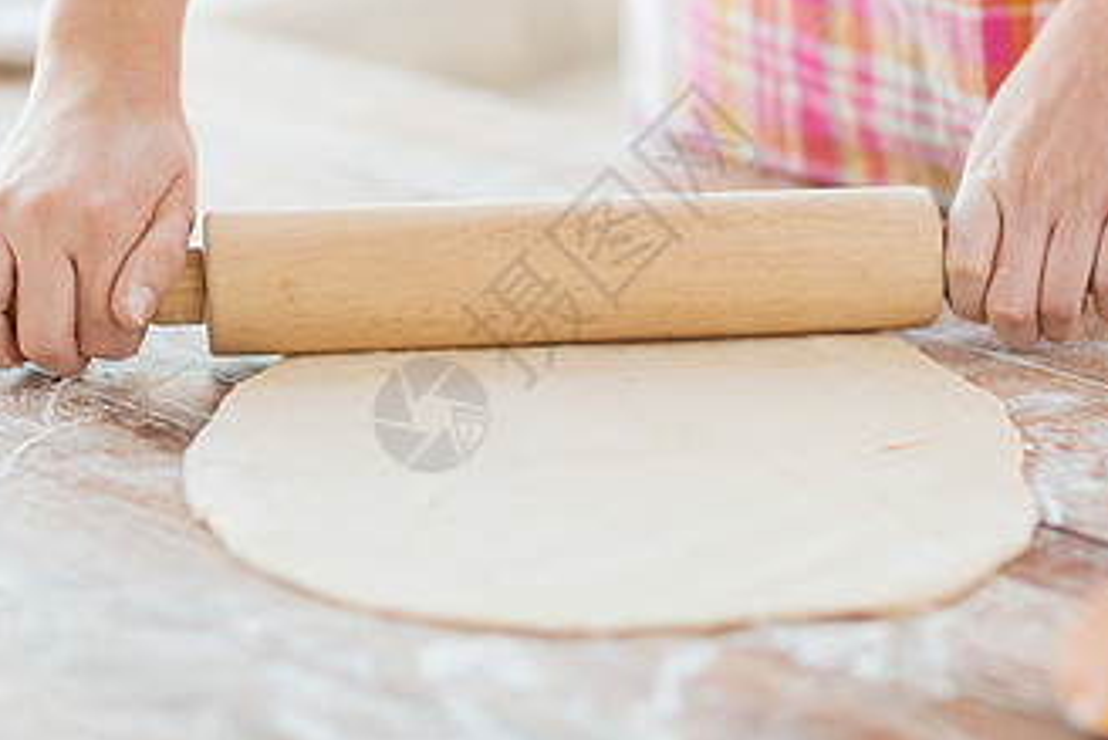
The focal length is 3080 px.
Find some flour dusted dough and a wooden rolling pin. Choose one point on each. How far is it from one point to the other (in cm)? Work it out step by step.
Flour dusted dough: at (626, 488), depth ≈ 103.5 cm
Wooden rolling pin: at (572, 272), depth ≈ 113.1 cm
Gap in the image plane ≈ 7.5 cm
Depth gap = 113.1 - 103.5 = 9.6 cm
Straight-line distance = sqrt(gap in the image plane^2 + depth gap^2) = sqrt(7.5^2 + 9.6^2) = 12.2 cm
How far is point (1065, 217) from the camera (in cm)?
113.5
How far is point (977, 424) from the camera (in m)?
1.082
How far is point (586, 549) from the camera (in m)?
1.002
